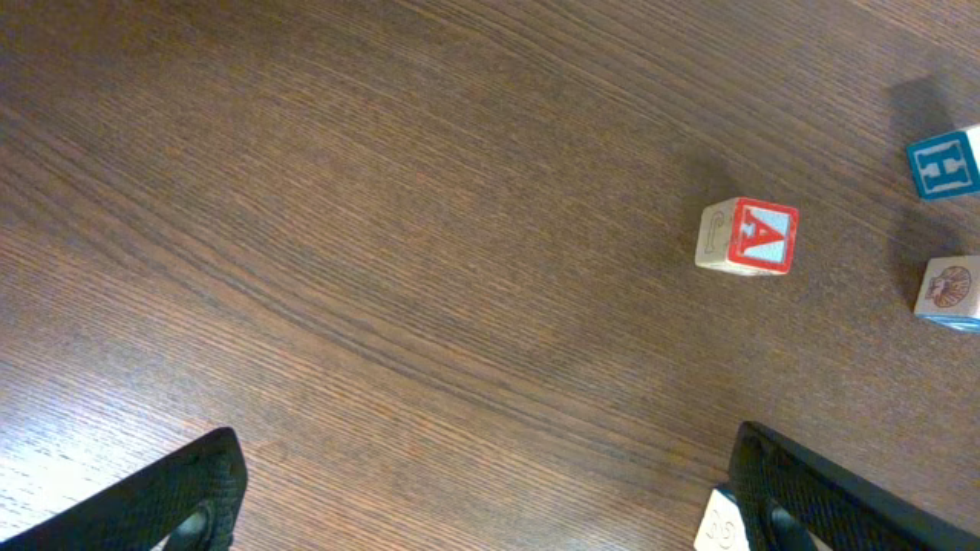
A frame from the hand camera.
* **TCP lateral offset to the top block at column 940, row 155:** Right: 22.1 cm
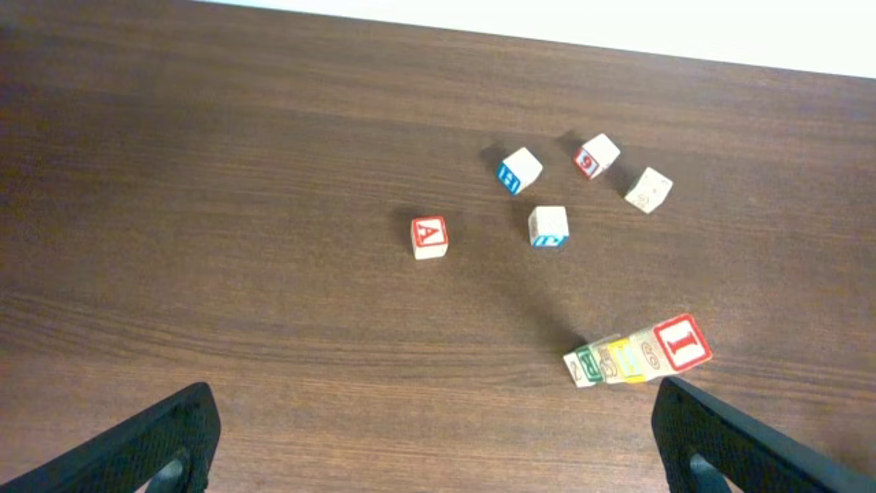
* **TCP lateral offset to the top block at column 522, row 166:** Right: 8.4 cm
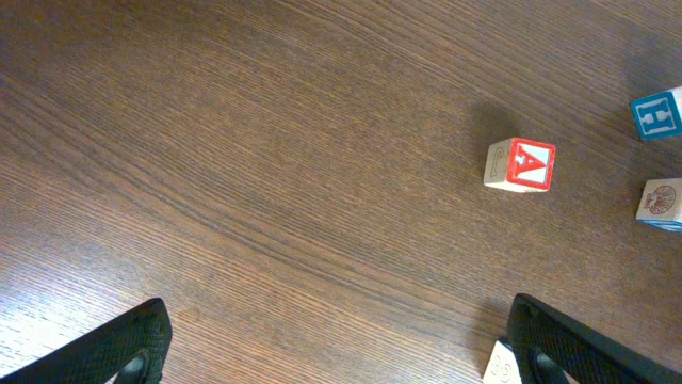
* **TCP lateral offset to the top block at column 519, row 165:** Right: 11.3 cm
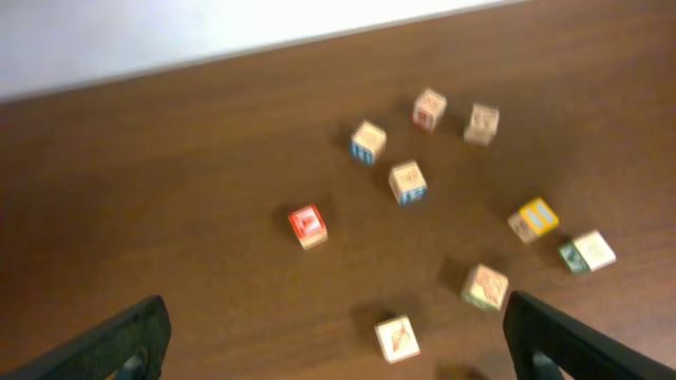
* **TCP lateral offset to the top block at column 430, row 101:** Right: 11.1 cm
